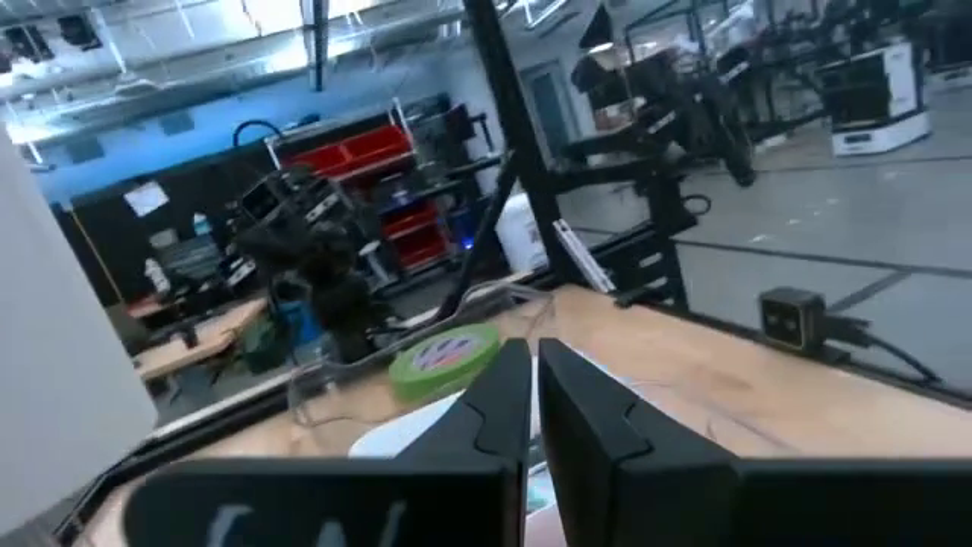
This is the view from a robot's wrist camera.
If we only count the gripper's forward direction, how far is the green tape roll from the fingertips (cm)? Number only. 34.9
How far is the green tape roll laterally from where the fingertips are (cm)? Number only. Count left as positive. 5.8
